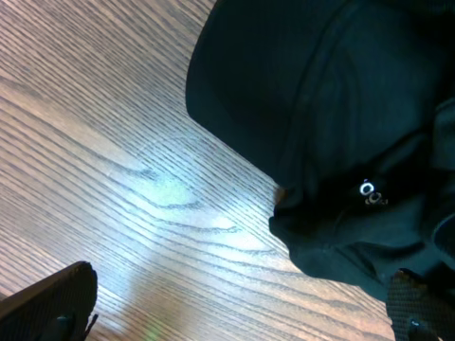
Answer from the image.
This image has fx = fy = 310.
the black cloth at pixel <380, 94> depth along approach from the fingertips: 0.094 m
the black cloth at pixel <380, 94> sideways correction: 0.073 m right
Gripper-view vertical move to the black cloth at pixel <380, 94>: up
